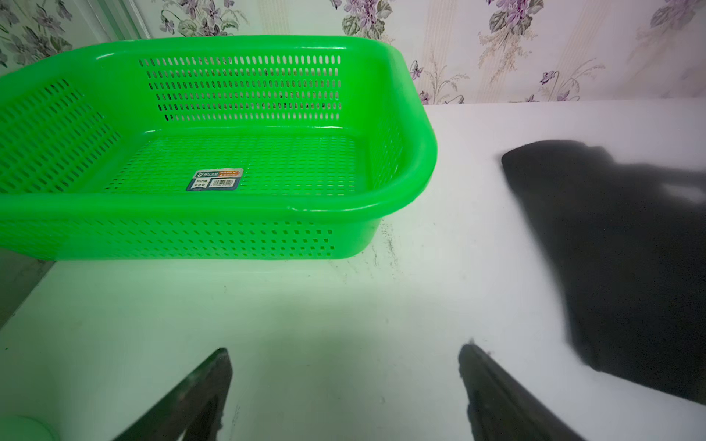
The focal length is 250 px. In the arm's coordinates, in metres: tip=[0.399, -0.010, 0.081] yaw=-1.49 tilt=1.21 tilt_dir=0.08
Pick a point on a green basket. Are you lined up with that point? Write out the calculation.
Green basket: at (305, 111)
Where the gripper would land if lowered straight down: (348, 395)
Error right in the picture ≈ -0.057 m
Error up in the picture ≈ 0.286 m
Picture right, in the arm's axes = (cos(yaw), sin(yaw)) = (cos(-1.49), sin(-1.49)) = (0.081, -0.997)
Picture up, in the arm's axes = (-sin(yaw), cos(yaw)) = (0.997, 0.081)
Move = error right * picture right + error up * picture up = -0.057 * (0.081, -0.997) + 0.286 * (0.997, 0.081) = (0.281, 0.080) m
Target = tip + move = (0.399, -0.010) + (0.281, 0.080) = (0.680, 0.070) m
Length of the move = sqrt(0.281^2 + 0.080^2) = 0.292 m
Lined up (within 0.02 m)? 0.292 >= 0.02, so no
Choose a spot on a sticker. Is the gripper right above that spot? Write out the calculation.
Sticker: at (217, 178)
Where the gripper would land if lowered straight down: (348, 395)
Error right in the picture ≈ -0.148 m
Error up in the picture ≈ 0.191 m
Picture right, in the arm's axes = (cos(yaw), sin(yaw)) = (cos(-1.49), sin(-1.49)) = (0.081, -0.997)
Picture up, in the arm's axes = (-sin(yaw), cos(yaw)) = (0.997, 0.081)
Move = error right * picture right + error up * picture up = -0.148 * (0.081, -0.997) + 0.191 * (0.997, 0.081) = (0.178, 0.163) m
Target = tip + move = (0.399, -0.010) + (0.178, 0.163) = (0.577, 0.153) m
Length of the move = sqrt(0.178^2 + 0.163^2) = 0.241 m
Lined up (within 0.02 m)? 0.241 >= 0.02, so no
